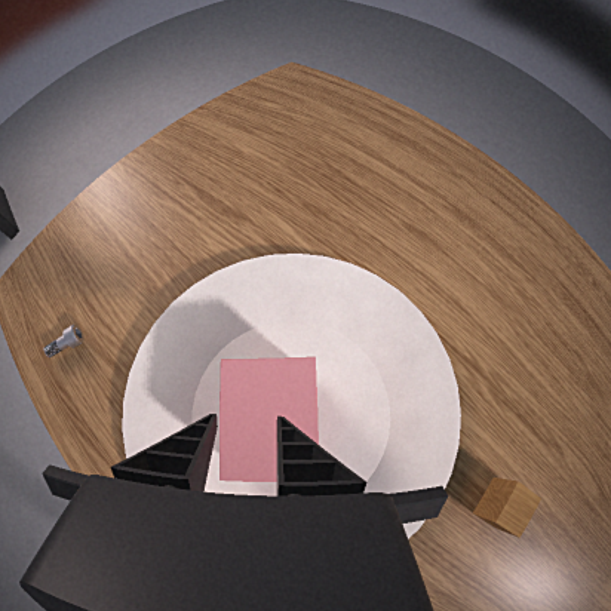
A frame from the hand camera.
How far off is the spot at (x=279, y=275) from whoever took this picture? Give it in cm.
23.5 centimeters
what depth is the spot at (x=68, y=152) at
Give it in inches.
57.6 inches
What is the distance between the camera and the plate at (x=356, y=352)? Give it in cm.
22.2 centimeters
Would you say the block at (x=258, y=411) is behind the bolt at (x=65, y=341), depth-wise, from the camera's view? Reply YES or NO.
NO
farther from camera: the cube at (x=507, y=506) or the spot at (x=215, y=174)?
The spot at (x=215, y=174)
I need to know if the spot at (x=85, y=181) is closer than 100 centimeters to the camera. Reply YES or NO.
NO
